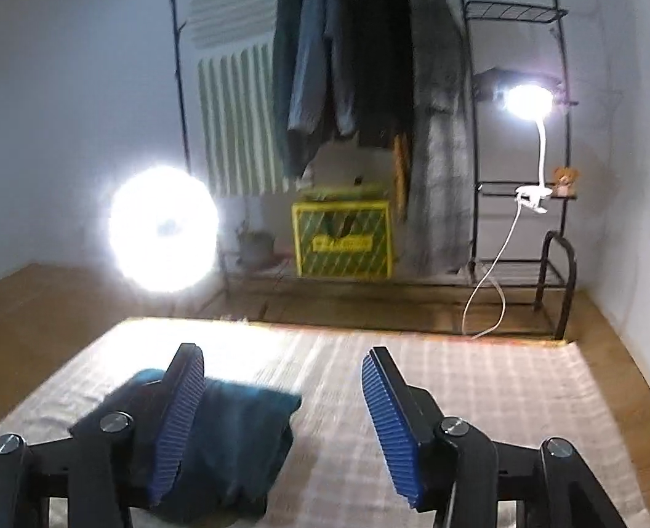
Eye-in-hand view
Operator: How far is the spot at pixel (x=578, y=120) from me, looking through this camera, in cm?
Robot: 131.2
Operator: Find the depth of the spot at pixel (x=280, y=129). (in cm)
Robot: 105.2
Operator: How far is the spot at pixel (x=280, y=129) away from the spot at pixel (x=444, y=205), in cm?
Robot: 53.4
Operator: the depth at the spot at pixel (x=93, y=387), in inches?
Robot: 28.0
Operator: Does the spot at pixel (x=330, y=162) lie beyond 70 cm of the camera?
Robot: yes
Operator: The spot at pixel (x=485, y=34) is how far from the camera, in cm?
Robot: 121.3
